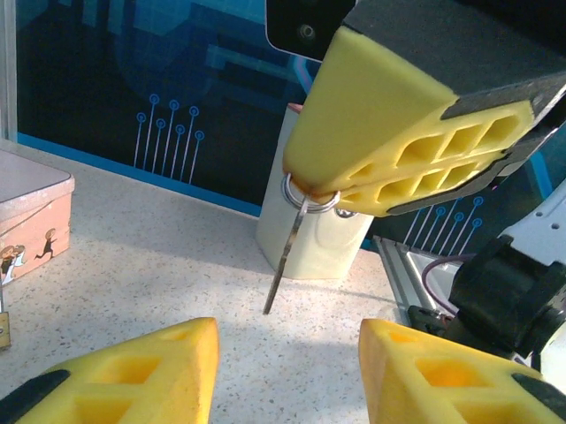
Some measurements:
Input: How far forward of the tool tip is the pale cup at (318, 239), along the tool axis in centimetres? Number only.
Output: 30
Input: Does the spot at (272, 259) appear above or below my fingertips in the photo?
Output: above
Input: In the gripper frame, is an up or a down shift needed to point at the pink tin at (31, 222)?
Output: down
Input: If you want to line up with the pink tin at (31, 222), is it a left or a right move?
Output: left
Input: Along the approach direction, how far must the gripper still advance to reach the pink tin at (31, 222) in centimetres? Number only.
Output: 20
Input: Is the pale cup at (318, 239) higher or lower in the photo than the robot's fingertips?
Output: higher
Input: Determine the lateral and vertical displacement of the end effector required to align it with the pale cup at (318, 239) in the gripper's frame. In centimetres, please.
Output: 4 right; 15 down
